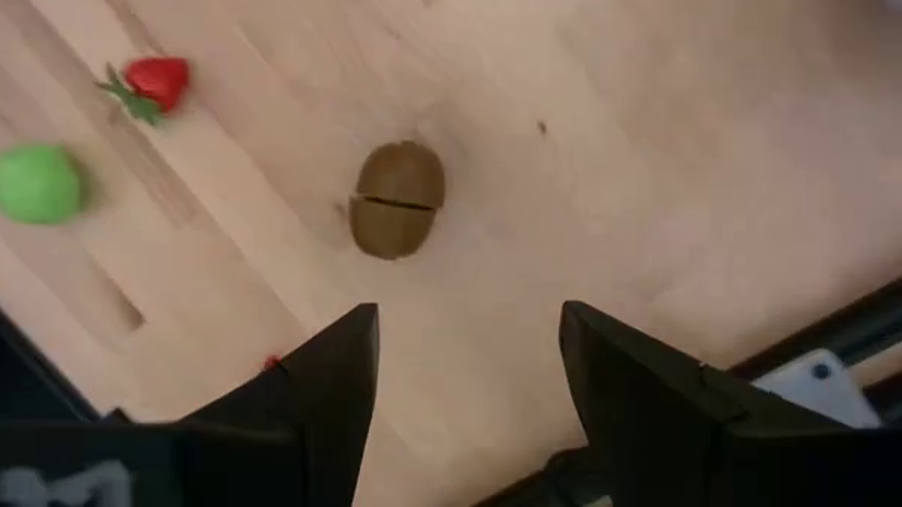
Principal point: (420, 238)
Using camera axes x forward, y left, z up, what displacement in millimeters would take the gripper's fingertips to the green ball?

(176, 239, 52)

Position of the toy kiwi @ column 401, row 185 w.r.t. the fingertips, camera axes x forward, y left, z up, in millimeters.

(143, 21, 46)

